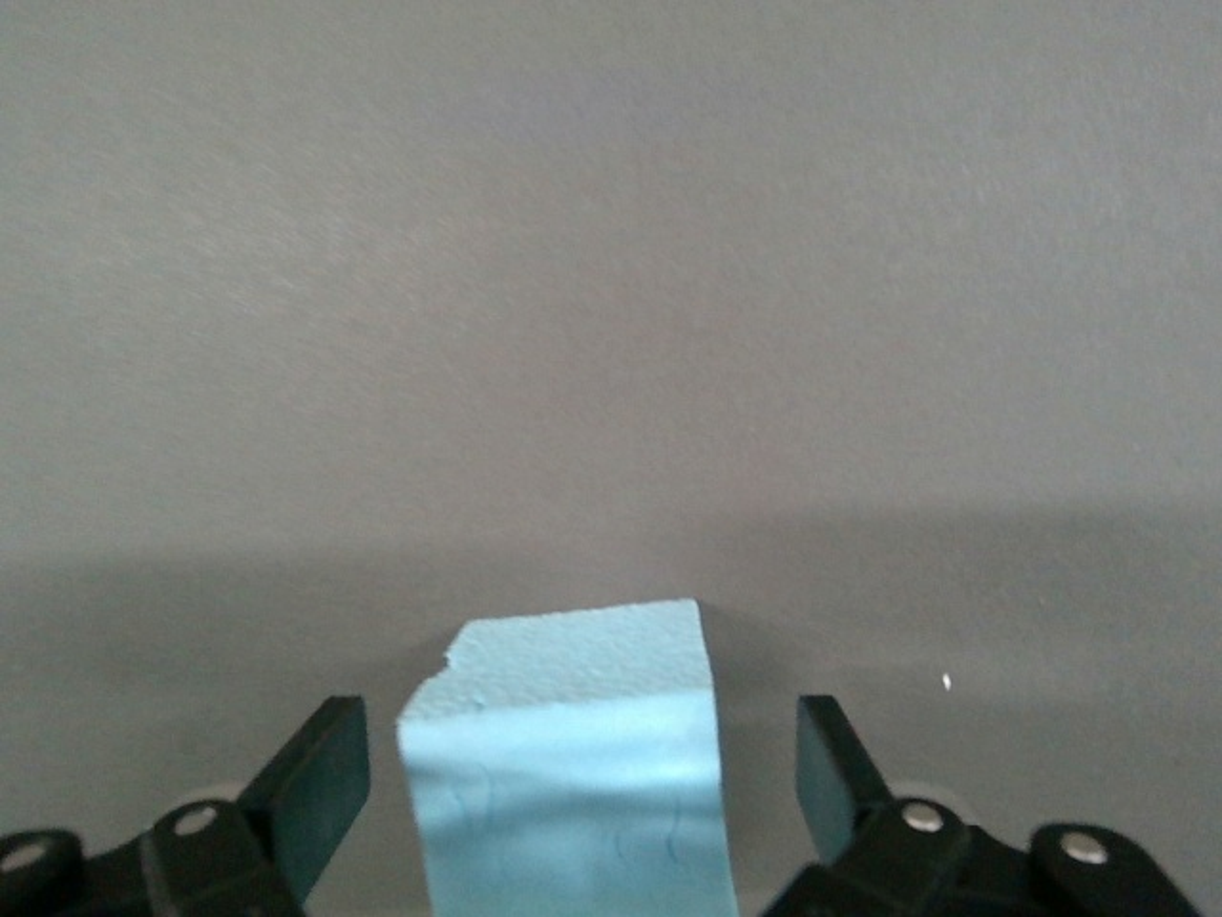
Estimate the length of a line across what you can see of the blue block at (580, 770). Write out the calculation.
Real size ~ 5.6 cm
Endpoints: (408, 788), (720, 756)
Size in the image = sqrt((720 - 408)**2 + (788 - 756)**2) = 314 px
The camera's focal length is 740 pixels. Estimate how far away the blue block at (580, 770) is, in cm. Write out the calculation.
Depth = focal length * real size / size in the image = 740 * 5.6 / 314 = 13.2 cm
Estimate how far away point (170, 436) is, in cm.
18.8
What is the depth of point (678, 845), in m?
0.133
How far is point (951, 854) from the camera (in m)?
0.097
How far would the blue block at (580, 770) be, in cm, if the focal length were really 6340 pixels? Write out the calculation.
Depth = focal length * real size / size in the image = 6340 * 5.6 / 314 = 113.1 cm
